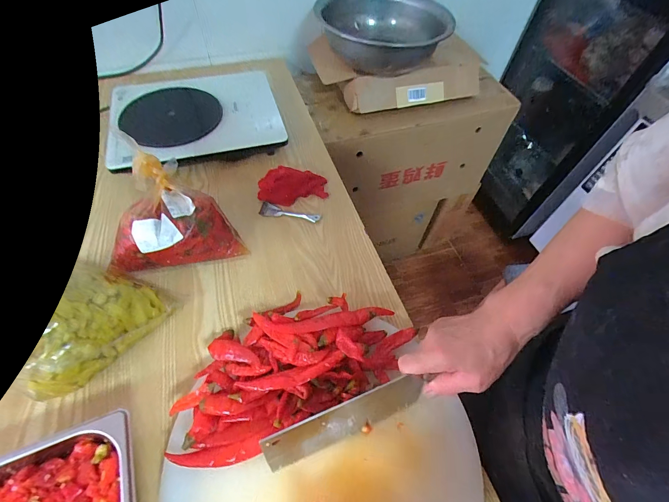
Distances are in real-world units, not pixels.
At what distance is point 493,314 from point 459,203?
1.016m

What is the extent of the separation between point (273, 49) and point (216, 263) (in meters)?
0.725

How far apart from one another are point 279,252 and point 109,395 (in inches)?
12.42

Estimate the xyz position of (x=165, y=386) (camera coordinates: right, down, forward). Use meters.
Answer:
(-0.231, 0.185, 0.434)

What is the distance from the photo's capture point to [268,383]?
1.272ft

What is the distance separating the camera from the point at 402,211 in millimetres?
1152

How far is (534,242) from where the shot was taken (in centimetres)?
128.9

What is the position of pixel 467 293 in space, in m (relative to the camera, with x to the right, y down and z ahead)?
(0.599, 0.193, 1.437)

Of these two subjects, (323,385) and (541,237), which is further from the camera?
(541,237)

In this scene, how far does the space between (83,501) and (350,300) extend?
39.3 centimetres

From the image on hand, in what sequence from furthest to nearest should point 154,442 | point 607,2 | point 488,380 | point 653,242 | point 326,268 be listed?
point 607,2
point 326,268
point 154,442
point 488,380
point 653,242

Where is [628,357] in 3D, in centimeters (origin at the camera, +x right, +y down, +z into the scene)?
(17.7, 6.4, 19.2)

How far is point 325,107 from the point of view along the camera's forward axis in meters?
0.810

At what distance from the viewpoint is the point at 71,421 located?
1.337 feet

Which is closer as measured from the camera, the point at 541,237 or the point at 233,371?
the point at 233,371

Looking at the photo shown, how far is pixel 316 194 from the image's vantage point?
647 mm

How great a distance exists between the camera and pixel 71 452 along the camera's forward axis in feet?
1.159

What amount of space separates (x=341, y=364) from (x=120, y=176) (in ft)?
1.709

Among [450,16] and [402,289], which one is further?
[402,289]

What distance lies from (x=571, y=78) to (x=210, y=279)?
5.255ft

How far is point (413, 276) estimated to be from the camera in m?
1.385

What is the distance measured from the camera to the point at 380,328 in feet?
1.534

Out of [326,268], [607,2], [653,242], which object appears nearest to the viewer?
[653,242]
